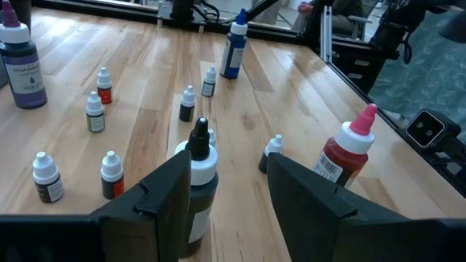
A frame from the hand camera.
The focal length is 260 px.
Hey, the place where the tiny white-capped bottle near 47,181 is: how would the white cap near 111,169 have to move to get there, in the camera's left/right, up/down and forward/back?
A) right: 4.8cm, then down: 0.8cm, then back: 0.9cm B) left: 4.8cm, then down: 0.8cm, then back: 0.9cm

B)

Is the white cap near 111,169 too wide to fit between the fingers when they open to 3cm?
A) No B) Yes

A)

